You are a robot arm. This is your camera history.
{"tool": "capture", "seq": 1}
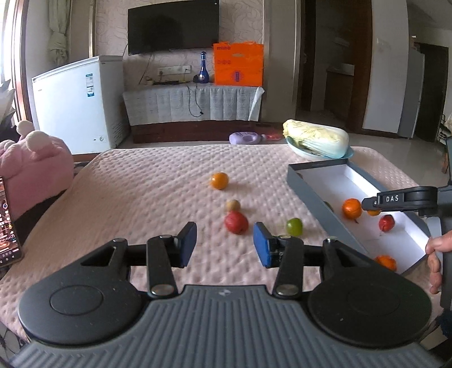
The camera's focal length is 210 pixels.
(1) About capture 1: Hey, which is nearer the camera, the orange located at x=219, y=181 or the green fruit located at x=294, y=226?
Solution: the green fruit
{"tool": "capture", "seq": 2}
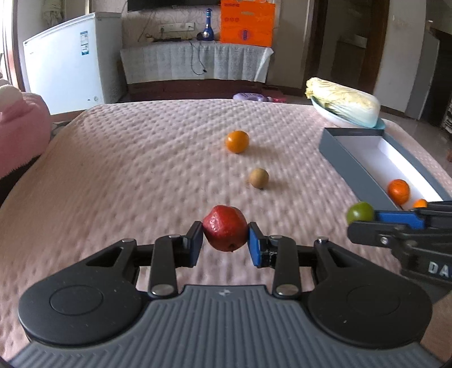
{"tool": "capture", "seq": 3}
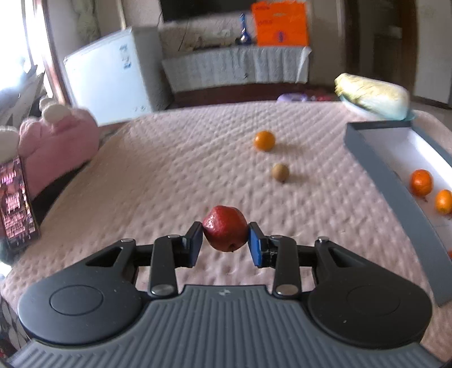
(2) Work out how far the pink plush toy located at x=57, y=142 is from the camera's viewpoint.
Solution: approx. 30.0 cm
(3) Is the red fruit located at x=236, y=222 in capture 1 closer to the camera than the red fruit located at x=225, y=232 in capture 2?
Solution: no
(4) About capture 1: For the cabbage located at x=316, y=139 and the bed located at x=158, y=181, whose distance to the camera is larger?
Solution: the cabbage
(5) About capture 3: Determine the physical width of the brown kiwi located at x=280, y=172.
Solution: approx. 2.6 cm
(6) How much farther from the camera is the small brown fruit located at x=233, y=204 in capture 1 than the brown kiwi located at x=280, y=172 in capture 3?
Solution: 8.0 cm
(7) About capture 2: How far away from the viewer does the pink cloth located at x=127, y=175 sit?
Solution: approx. 25.8 cm
